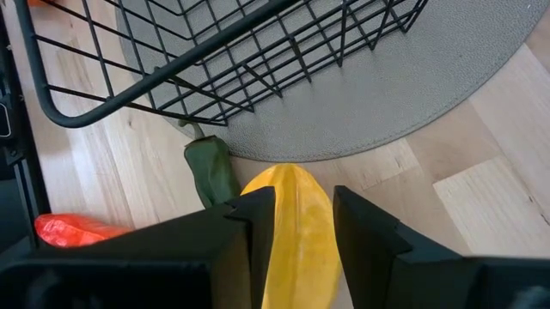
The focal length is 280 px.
<question>Distance from the jaw tips to the yellow-orange squash seen at (292, 224) along the approach axis?
A: 4.4 cm
B: 13.0 cm
C: 6.3 cm
D: 9.1 cm</question>
<answer>A</answer>
<question>Sighting down the gripper, is the yellow-orange squash seen at (292, 224) within 2 cm of that line?
A: No
B: Yes</question>
<answer>A</answer>
